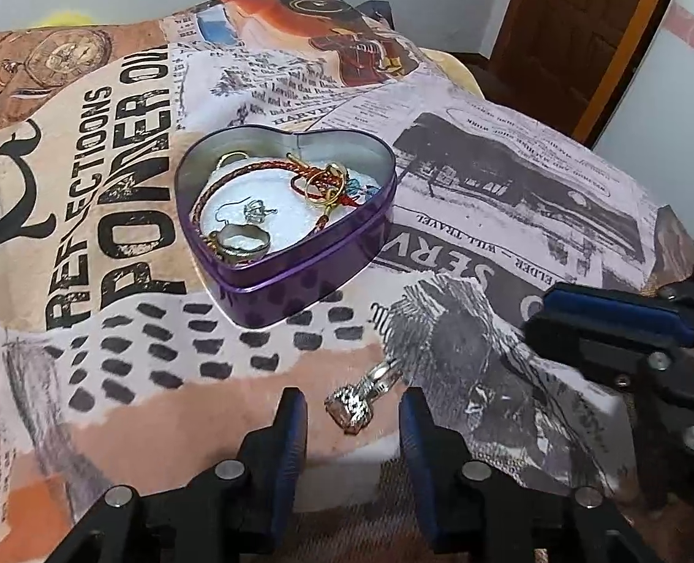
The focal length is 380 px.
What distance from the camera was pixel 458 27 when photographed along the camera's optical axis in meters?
1.639

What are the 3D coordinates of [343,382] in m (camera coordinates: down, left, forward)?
(0.036, 0.001, 0.131)

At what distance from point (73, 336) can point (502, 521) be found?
15.9 cm

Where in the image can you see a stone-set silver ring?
[361,398]

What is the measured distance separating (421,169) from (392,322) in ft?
0.344

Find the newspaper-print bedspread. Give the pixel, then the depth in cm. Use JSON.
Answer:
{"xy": [477, 168], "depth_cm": 21.1}

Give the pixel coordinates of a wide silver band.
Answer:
(244,245)

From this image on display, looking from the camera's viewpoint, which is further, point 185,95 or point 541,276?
point 185,95

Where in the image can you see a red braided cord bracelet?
(256, 174)

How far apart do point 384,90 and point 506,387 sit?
254mm

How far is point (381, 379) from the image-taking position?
132 millimetres

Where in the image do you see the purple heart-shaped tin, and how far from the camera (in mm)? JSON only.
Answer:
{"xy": [293, 284], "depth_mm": 138}

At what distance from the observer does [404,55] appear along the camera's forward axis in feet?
1.249

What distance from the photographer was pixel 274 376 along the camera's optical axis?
0.432 feet

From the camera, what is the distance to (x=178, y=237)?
17.3 cm

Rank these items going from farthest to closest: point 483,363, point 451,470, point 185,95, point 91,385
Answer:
point 185,95 → point 483,363 → point 91,385 → point 451,470

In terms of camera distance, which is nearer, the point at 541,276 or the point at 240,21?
the point at 541,276

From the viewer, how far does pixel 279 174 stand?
0.544 feet

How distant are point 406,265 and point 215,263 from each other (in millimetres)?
81

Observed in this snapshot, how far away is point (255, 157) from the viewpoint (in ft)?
0.595

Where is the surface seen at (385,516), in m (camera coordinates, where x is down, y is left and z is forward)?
(0.073, -0.012, 0.101)

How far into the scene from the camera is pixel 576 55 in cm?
130.9
